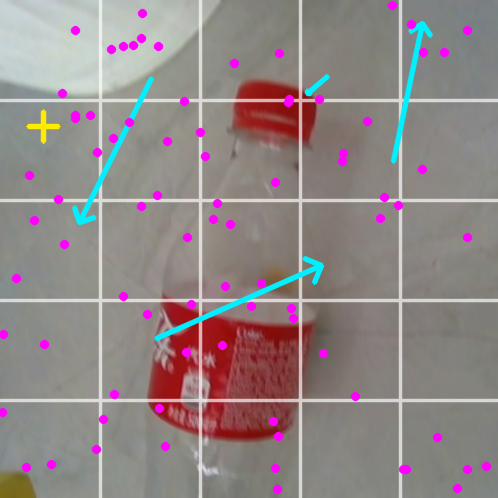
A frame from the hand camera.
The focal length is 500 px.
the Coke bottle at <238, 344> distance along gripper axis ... 8.1 centimeters.
